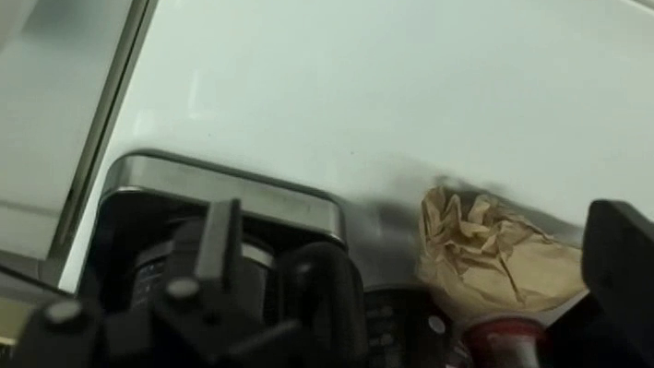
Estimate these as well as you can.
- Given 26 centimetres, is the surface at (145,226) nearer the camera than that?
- nope
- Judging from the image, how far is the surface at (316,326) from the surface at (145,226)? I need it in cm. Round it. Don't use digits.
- fifteen centimetres
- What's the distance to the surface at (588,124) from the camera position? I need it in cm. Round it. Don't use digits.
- fifty centimetres
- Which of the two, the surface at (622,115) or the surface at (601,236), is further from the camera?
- the surface at (622,115)
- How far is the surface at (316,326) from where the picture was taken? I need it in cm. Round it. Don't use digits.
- forty-eight centimetres
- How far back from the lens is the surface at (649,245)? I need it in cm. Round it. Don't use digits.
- fourteen centimetres
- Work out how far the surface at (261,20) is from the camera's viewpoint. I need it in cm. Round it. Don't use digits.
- forty-four centimetres
